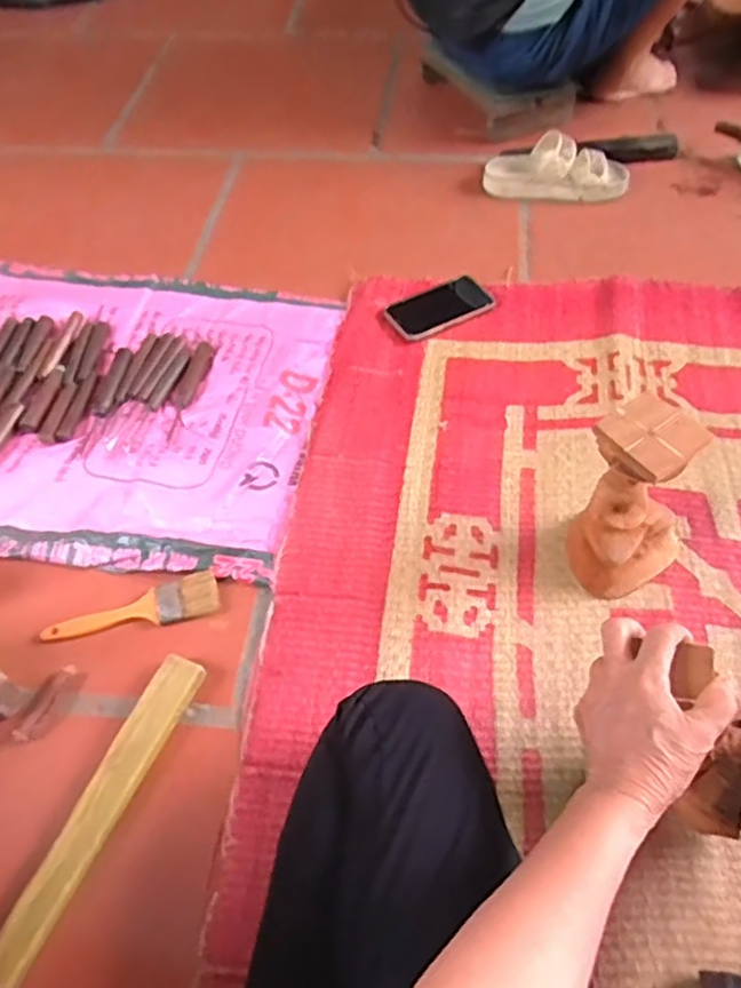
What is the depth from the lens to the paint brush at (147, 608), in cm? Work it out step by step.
Edge pixels: (40, 641), (219, 589)
True size parallel to the image plane ≈ 19.3 cm
Size in the image = sqrt((219 - 40)^2 + (641 - 589)^2) = 186 px
Focal length ≈ 710 px
Depth = focal length * true size / size in the image = 710 * 19.3 / 186 = 73.7 cm
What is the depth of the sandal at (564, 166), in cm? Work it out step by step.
Edge pixels: (484, 166), (630, 174)
True size parallel to the image plane ≈ 23.1 cm
Size in the image = sqrt((630 - 484)^2 + (174 - 166)^2) = 146 px
Depth = focal length * true size / size in the image = 710 * 23.1 / 146 = 112.3 cm
